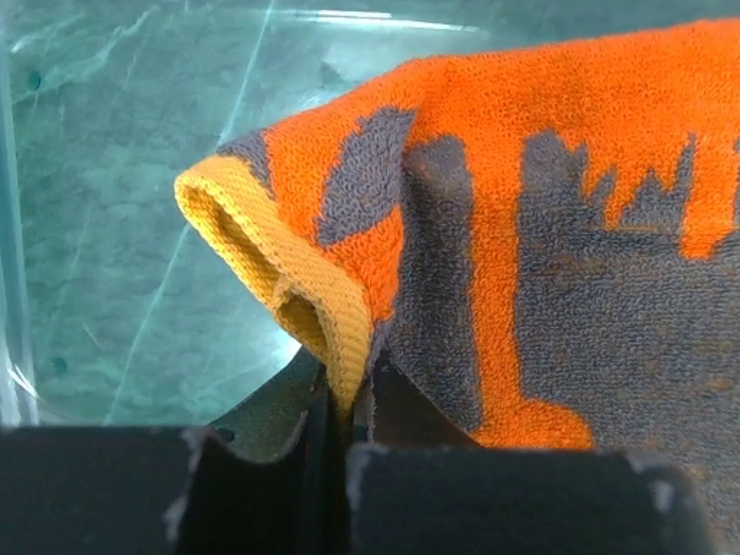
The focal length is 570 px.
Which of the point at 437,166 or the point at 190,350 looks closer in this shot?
the point at 437,166

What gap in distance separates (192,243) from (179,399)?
0.246 feet

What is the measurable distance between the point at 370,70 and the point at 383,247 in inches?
4.53

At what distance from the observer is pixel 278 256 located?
10.6 cm

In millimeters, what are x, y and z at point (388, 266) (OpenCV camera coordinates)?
(4, -2, 124)

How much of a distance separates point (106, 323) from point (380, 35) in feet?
0.571

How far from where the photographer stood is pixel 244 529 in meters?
0.049

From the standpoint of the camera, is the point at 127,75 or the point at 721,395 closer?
the point at 721,395

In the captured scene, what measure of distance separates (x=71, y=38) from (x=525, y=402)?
8.75 inches

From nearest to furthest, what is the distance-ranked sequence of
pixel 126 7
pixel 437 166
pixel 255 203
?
pixel 255 203 → pixel 437 166 → pixel 126 7

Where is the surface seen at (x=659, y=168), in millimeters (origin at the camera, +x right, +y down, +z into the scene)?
(89, -33, 170)

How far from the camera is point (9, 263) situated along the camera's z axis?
258 millimetres

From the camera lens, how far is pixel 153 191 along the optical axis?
239mm

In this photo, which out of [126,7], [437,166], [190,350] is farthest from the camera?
[190,350]

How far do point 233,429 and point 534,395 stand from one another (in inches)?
4.71

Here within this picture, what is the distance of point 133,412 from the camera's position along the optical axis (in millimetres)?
269

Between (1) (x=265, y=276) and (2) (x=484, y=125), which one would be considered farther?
(2) (x=484, y=125)

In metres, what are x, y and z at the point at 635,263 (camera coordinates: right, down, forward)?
(0.081, -0.004, 0.171)

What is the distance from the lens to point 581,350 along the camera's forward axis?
0.173 meters

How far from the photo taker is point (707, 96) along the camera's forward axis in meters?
0.167

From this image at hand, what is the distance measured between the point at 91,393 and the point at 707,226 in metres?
0.265

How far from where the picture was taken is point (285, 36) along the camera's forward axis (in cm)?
21.4

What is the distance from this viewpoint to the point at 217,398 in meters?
0.260
